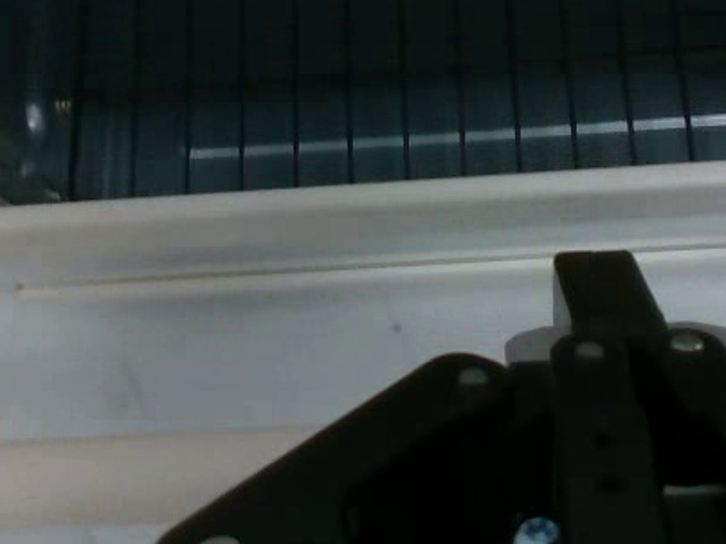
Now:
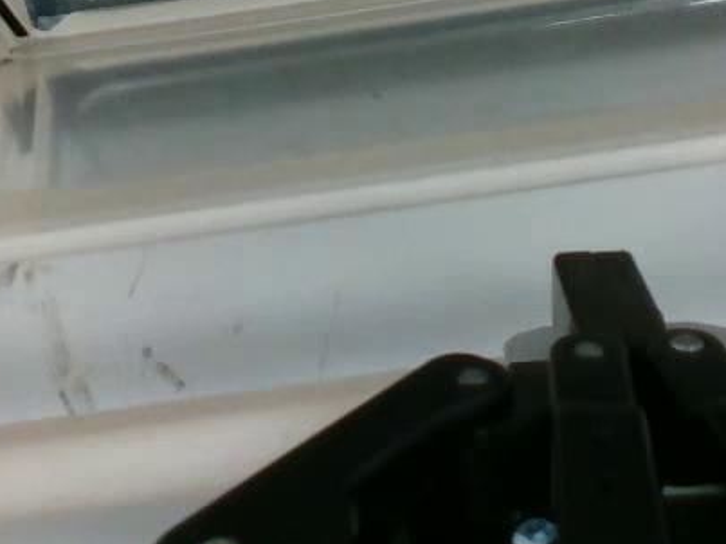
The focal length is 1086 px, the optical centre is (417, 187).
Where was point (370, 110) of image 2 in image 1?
[396, 329]
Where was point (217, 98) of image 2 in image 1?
[250, 303]
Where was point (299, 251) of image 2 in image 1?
hidden
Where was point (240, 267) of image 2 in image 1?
hidden
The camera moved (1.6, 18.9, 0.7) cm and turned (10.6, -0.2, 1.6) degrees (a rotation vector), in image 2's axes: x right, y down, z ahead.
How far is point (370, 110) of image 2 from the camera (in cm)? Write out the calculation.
Same point in image 1: (396, 329)
Lens distortion: small
Corrected for the turn = (396, 329) rotated by (-10.6, 0.2, -1.6) degrees = (406, 541)
Shift in y = 541 − 110 = 431 px
Pixels from centre = 541 − 187 = 354 px
Depth = (focal length × move down − pixels from centre × move ahead) ÷ shift = (1086 × 18.9 − 354 × 0.7) ÷ 431 = (20525.4 − 247.8) ÷ 431 = 20277.6 ÷ 431 = 47.0 cm
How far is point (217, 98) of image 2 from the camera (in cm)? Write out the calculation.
Same point in image 1: (250, 303)
Lens distortion: small
Corrected for the turn = (250, 303) rotated by (-10.6, 0.2, -1.6) degrees = (254, 517)
Shift in y = 517 − 98 = 419 px
Pixels from centre = 517 − 187 = 330 px
Depth = (focal length × move down − pixels from centre × move ahead) ÷ shift = (1086 × 18.9 − 330 × 0.7) ÷ 419 = (20525.4 − 231) ÷ 419 = 20294.4 ÷ 419 = 48.4 cm
